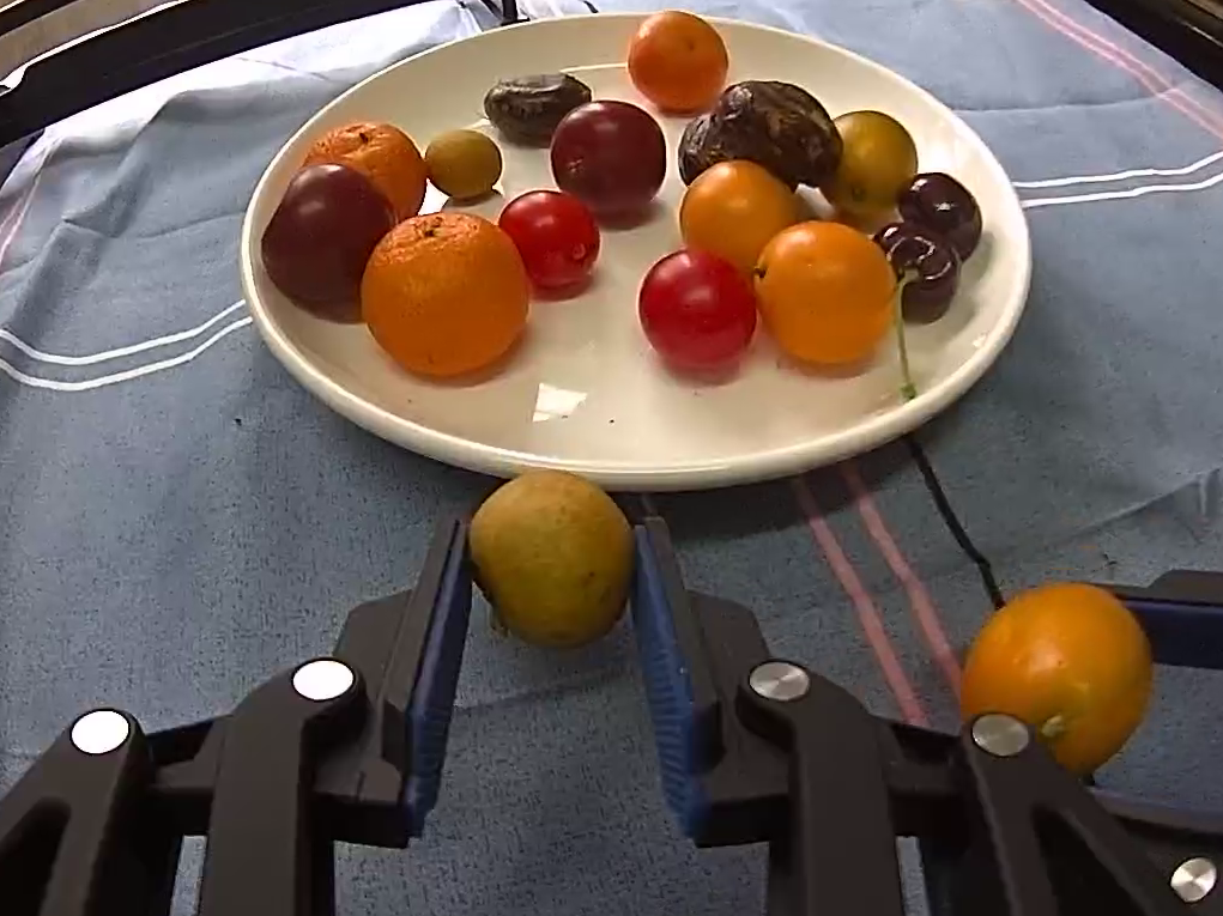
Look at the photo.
Q1. Does the small orange at 441,290 measure under 61 millimeters across? True or false?
A1. true

Q2. If the robot picked up the big orange at 381,155, would it need to carry it left or right to reach the white oval plate at 581,398?
A2. right

Q3. Looking at the frame, which way is the white oval plate at 581,398 from the red tomato at 555,230, up or down?
A3. down

